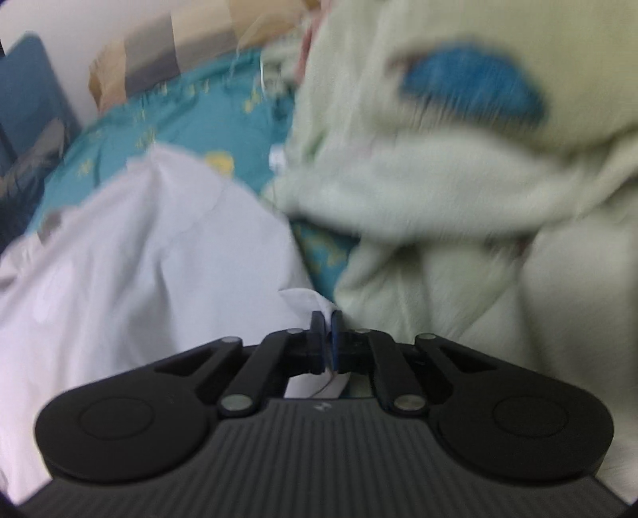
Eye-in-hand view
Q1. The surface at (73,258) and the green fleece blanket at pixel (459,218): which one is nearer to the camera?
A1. the green fleece blanket at pixel (459,218)

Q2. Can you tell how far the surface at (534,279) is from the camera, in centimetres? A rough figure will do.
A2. 8 cm

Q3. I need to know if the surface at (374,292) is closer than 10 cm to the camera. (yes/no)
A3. no

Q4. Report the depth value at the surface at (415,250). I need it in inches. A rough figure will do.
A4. 6 in

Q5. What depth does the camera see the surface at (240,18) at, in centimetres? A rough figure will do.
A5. 63 cm

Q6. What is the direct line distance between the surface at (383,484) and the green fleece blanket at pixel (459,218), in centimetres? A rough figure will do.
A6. 9 cm

